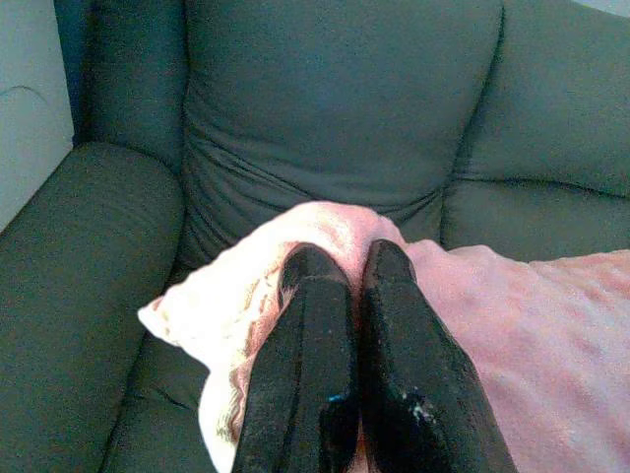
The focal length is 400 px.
### distance from camera to pixel [280, 138]? No need to be exact. Write numbers in words.
Twenty-five inches

### in the picture how much farther away pixel [346, 162] is than pixel [184, 339]
No need to be exact. Write numbers in words.
Twenty-one inches

### Pixel [524, 36] is how far from the camera? No need to be exact. Write numbers in words.
Twenty-eight inches

### What distance separates pixel [416, 424] from the camera? No need to be exact. Write numbers in words.
Two inches

